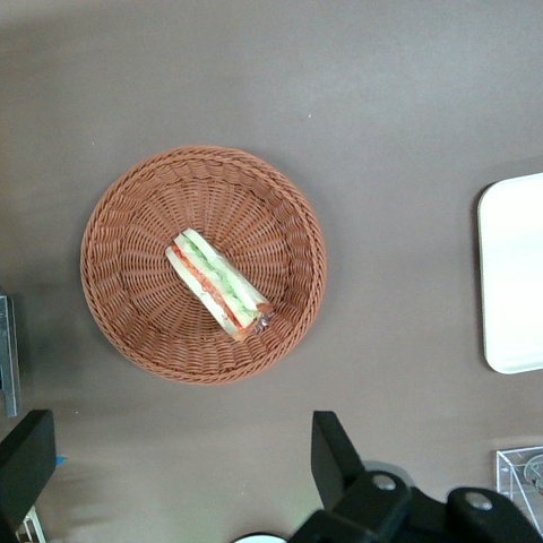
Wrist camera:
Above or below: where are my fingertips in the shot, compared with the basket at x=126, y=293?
In the shot, the fingertips are below the basket at x=126, y=293.
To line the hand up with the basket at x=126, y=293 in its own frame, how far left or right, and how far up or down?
Shift 10.7 cm to the left and 3.7 cm down.
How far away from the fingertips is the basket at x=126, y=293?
Close to 42.7 cm.
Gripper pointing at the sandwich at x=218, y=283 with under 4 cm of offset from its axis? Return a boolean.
True
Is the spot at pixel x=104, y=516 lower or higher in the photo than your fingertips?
In the photo, the spot at pixel x=104, y=516 appears lower than the fingertips.
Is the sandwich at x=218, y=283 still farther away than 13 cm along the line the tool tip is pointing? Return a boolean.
True
